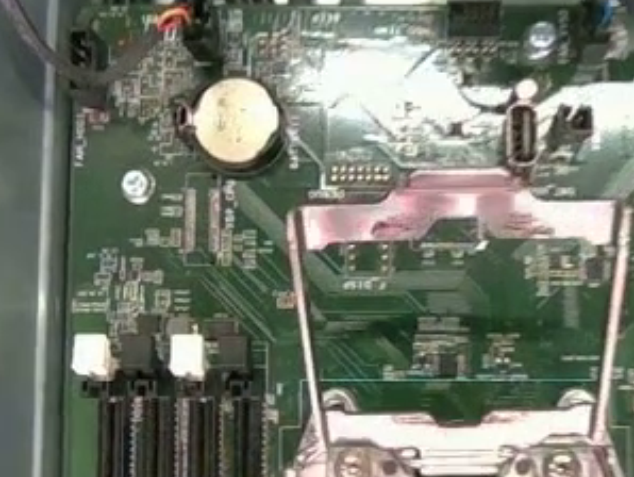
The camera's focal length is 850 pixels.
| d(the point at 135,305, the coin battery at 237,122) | 1.9 in. |
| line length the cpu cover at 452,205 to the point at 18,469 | 4.3 in. |
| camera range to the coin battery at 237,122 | 7.9 in. |
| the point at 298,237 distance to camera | 7.8 in. |
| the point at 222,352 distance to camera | 7.1 in. |
